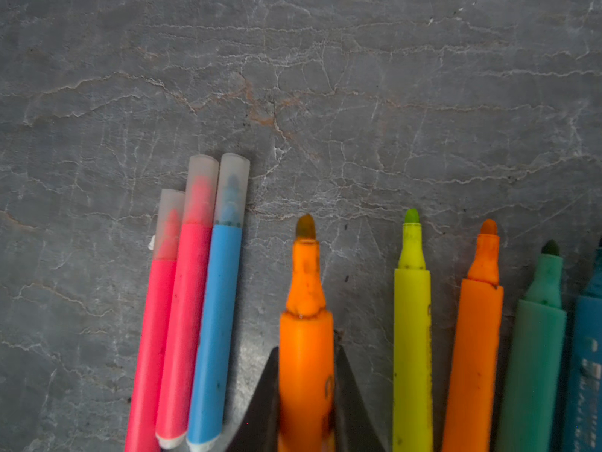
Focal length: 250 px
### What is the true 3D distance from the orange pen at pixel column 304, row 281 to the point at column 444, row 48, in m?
about 0.137 m

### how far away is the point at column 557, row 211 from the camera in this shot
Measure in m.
about 0.112 m

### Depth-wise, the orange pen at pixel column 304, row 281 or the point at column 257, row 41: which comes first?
the orange pen at pixel column 304, row 281

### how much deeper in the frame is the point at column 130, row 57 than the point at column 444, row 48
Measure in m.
about 0.043 m

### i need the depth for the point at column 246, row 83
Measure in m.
about 0.153 m

